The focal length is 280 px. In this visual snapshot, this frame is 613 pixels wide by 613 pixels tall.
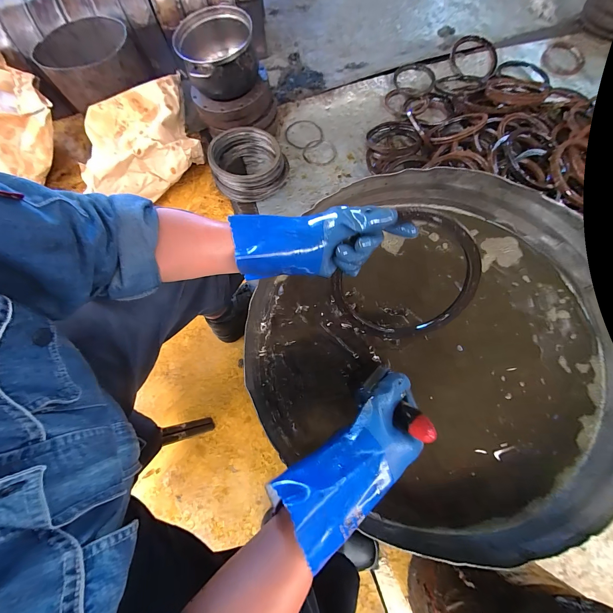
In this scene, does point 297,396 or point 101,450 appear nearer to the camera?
point 101,450

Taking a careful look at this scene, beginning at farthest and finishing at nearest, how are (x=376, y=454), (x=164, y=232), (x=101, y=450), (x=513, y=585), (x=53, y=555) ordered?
(x=513, y=585) > (x=164, y=232) > (x=376, y=454) > (x=101, y=450) > (x=53, y=555)

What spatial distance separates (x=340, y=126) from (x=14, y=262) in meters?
1.064

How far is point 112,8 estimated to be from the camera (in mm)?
932

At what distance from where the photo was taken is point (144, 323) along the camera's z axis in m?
0.383

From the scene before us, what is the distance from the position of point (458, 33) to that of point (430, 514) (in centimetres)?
180.0

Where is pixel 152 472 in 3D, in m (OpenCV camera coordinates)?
(-0.380, 0.411, 0.697)

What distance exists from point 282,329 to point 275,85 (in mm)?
1041

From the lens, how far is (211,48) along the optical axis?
0.878 meters

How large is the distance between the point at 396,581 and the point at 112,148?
1.276m

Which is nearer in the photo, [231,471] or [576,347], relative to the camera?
[576,347]

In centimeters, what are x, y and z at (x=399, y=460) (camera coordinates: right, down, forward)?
(9.8, 16.3, 29.7)

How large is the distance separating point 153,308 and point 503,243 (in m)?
0.617

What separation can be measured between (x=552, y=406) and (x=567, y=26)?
182.5 centimetres

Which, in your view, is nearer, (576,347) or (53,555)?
(53,555)

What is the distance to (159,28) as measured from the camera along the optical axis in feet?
3.227

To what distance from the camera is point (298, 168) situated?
3.083 feet

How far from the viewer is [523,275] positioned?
0.513 metres

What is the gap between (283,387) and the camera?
462 millimetres

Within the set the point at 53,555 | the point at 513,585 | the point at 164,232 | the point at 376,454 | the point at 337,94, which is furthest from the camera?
the point at 337,94

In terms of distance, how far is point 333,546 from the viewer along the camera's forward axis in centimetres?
26.0

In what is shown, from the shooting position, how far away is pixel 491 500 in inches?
15.58

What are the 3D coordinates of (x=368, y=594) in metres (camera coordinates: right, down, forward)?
(0.130, 0.602, 0.590)
